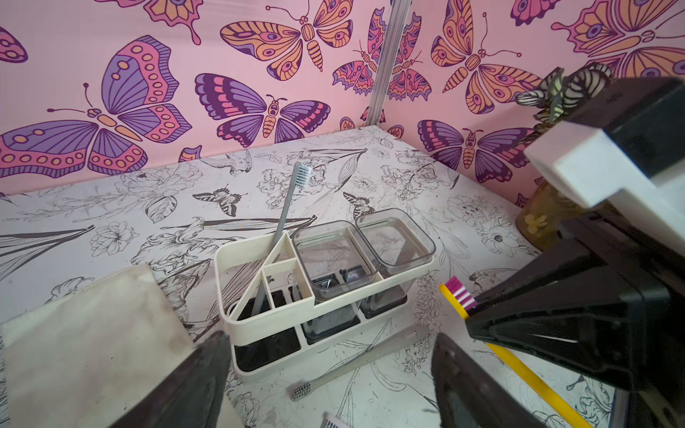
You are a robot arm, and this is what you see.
### Give me the side offset to the yellow toothbrush at (534, 382), measured from the fingertips. Use a full sentence.
Taken left-right from the claw, the yellow toothbrush at (534, 382) is located 12 cm to the right.

### How far would my fingertips travel in a straight line to get to the white toothbrush holder at (259, 325)? Use a full sentence.
Measured at the fingertips, my distance to the white toothbrush holder at (259, 325) is 11 cm.

### Looking at this frame, how far are the fingertips from the grey toothbrush at (286, 214)? Use a full sentence.
The grey toothbrush at (286, 214) is located 15 cm from the end effector's fingertips.

### Work out whether, in its camera frame, the gripper shifts up or down to point straight at the yellow toothbrush at (534, 382). Use a full sentence.
In my own camera frame, to point at the yellow toothbrush at (534, 382) I have to go down.

